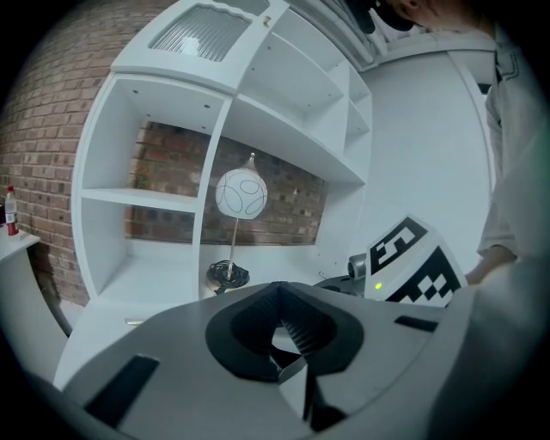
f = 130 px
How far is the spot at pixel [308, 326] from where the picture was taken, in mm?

About 64 millimetres.

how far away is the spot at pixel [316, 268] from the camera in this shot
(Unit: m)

About 0.652 metres.

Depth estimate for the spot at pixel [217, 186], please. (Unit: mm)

About 285 millimetres.

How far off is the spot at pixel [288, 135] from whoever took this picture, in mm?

About 350 millimetres.

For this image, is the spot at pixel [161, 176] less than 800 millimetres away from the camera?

Yep.

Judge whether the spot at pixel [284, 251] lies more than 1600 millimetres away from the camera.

Nope.

